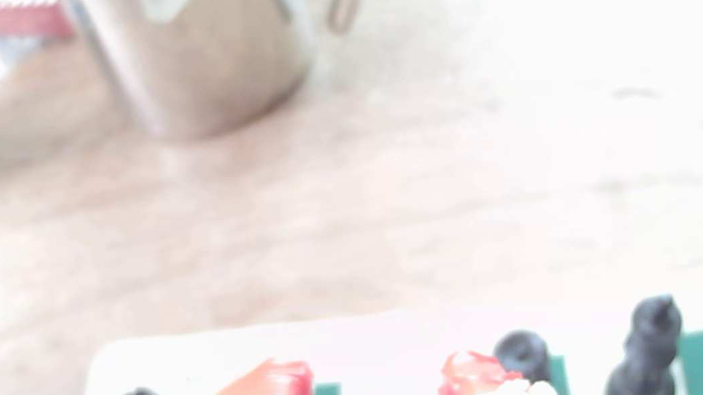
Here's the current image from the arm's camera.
**Question:** Which is the more distant of pixel (461, 342) and pixel (431, 105)? Answer in a sentence.
**Answer:** Of pixel (461, 342) and pixel (431, 105), the camera is farther from pixel (431, 105).

**Question:** Distance of pixel (86, 28) from camera < 20 inches? Reply YES or NO.
**Answer:** YES

**Question:** For the log: distance between pixel (86, 28) and pixel (431, 105)? Answer in a sentence.
**Answer:** The 3D distance between pixel (86, 28) and pixel (431, 105) comes to 5.9 inches.

**Question:** What distance is pixel (361, 93) from the camera at? Answer in a sentence.
**Answer:** In camera coordinates, pixel (361, 93) has a depth of 14.2 inches.

